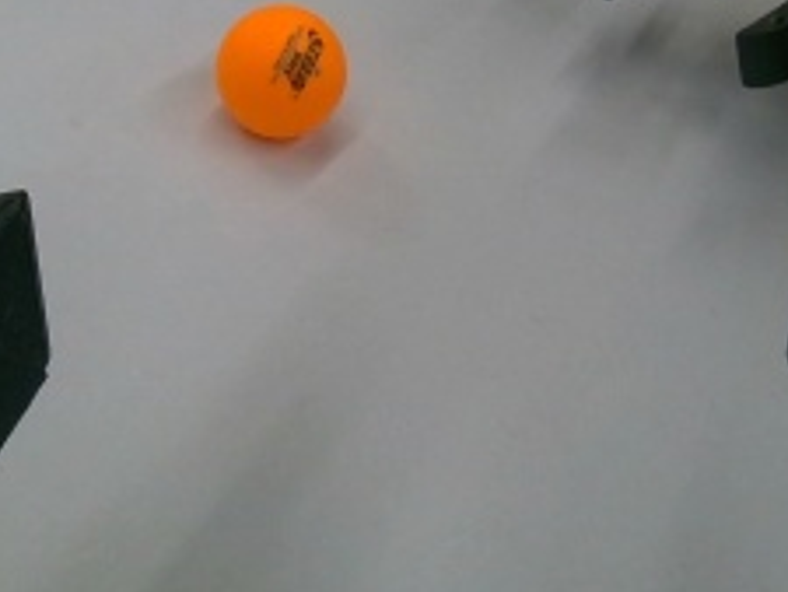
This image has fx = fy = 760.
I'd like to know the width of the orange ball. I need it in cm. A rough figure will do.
4

